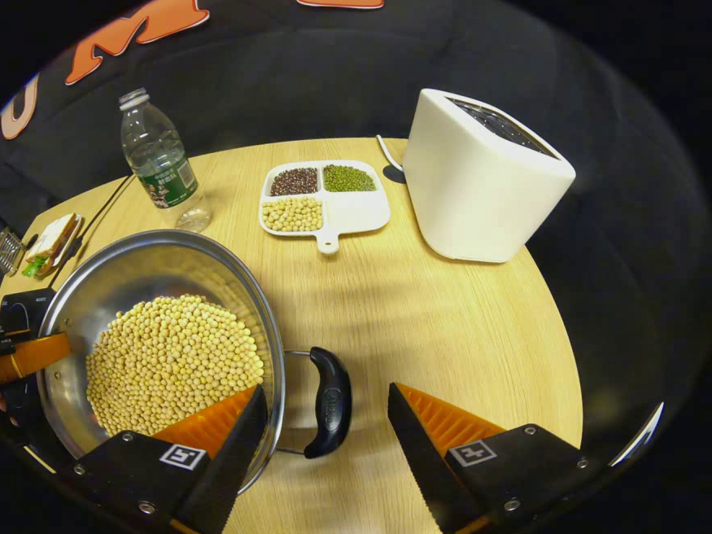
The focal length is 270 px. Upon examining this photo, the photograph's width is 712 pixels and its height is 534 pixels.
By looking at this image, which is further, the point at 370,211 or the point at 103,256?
the point at 370,211

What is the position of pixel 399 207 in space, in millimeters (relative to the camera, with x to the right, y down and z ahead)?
(60, -91, 349)

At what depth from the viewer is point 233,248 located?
0.947 feet

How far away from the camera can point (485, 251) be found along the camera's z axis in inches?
11.15

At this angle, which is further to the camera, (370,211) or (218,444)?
(370,211)

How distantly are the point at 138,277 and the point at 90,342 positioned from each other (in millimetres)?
101

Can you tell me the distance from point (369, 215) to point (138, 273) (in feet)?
0.866

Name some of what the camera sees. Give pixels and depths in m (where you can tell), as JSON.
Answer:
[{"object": "cooktop", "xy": [15, 310]}, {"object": "pot", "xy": [127, 264], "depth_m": 0.184}, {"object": "white toaster", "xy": [480, 176], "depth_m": 0.211}]

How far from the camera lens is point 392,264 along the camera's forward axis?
0.285 meters

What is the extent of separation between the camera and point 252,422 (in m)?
0.099

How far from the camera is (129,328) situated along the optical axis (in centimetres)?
18.2

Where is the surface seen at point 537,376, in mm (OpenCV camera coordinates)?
(196, 118, 210)

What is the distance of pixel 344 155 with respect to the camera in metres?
0.437

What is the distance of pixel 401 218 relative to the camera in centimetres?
33.5

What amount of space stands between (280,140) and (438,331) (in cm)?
54.0

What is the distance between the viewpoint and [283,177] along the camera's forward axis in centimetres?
36.6

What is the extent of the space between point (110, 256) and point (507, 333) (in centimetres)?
40.0

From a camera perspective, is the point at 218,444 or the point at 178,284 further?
the point at 178,284
